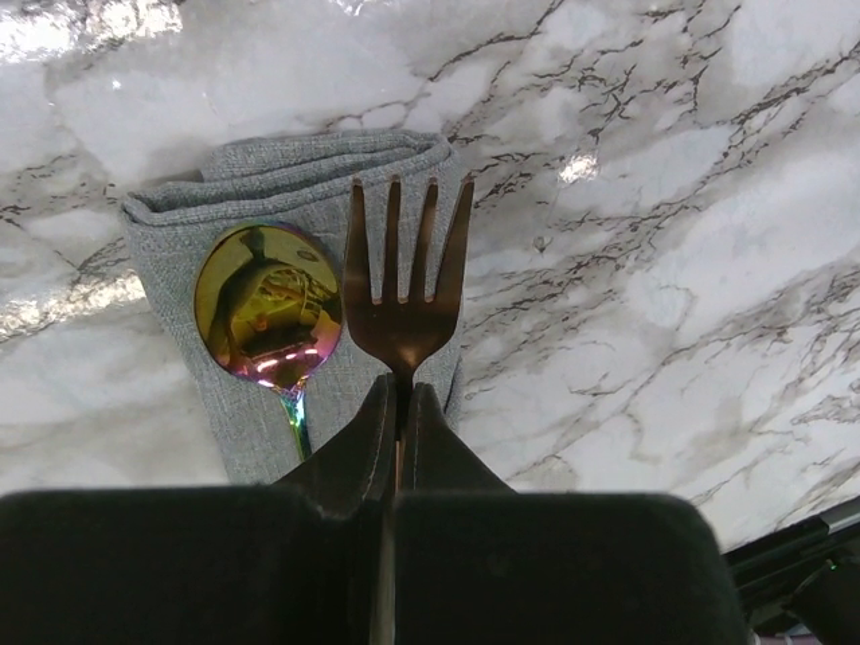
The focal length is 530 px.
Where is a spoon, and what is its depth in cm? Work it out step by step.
Position in the image: (266, 294)
Opposite edges: (195, 319), (330, 352)
Size in the image = sqrt((330 - 195)**2 + (352 - 319)**2) = 139 px
True size ~ 3.8 cm
Distance from the camera = focal length * true size / size in the image = 530 * 3.8 / 139 = 14.5 cm
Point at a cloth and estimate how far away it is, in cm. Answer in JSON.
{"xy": [293, 182], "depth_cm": 14.2}
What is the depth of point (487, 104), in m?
0.17
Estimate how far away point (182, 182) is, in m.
0.14
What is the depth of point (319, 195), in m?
0.14
